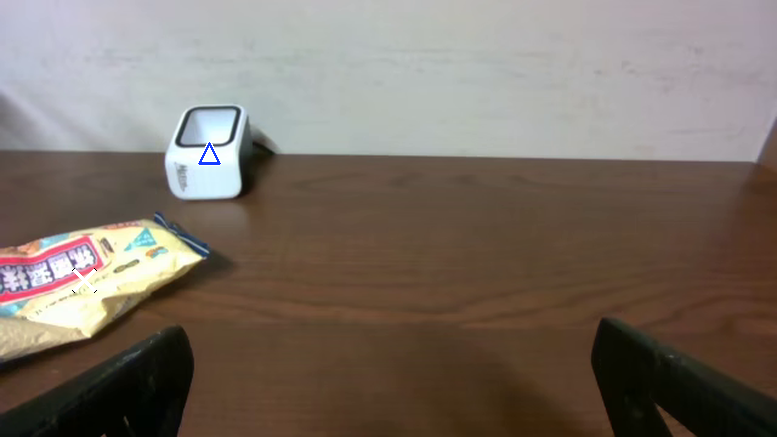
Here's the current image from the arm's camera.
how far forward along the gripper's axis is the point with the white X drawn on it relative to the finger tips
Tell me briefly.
Around 186 mm forward.
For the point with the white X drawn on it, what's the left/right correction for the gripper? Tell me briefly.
Just about 238 mm left.
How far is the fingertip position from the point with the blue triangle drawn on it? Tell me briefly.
421 mm away.
